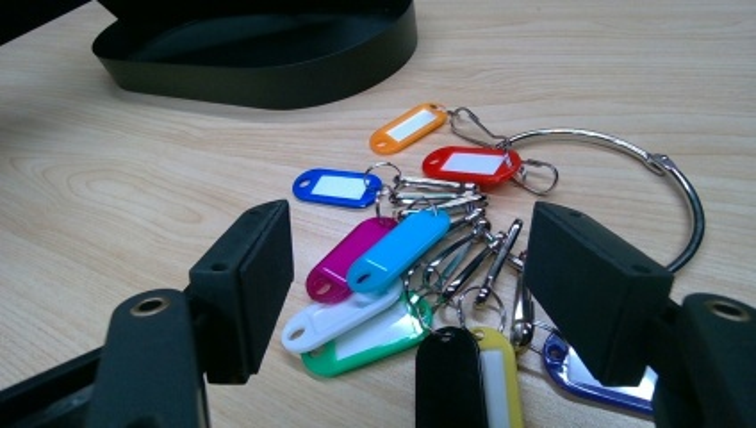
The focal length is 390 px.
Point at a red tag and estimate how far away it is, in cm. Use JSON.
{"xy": [487, 166], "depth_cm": 17.0}
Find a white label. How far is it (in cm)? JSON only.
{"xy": [423, 116], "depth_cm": 21.5}
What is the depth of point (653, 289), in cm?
6.5
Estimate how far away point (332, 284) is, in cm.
14.9
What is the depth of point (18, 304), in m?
0.180
